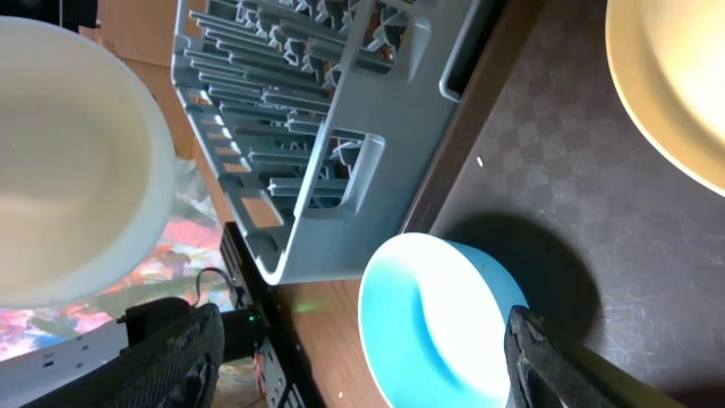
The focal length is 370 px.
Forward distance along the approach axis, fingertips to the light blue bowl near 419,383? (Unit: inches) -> roughly 4.1 in
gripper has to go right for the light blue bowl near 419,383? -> yes
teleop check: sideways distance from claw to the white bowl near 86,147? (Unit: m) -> left: 0.141 m
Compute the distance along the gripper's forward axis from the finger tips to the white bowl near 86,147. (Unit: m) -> roughly 0.110 m
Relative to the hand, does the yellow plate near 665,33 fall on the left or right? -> right
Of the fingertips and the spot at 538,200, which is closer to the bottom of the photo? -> the fingertips
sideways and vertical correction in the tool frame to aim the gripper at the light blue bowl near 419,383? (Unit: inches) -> right: 1.6 in / down: 5.7 in
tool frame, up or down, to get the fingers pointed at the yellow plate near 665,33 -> up
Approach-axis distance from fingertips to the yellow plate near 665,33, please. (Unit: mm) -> roughly 105 mm
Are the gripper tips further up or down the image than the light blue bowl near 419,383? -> up
